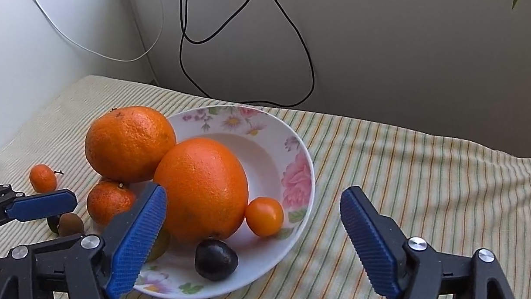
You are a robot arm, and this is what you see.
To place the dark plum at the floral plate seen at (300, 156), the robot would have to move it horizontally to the right in the image.
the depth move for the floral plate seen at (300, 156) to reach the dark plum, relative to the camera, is closer
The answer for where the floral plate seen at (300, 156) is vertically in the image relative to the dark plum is up.
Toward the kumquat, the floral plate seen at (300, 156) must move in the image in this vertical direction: down.
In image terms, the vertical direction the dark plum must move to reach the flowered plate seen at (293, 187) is up.
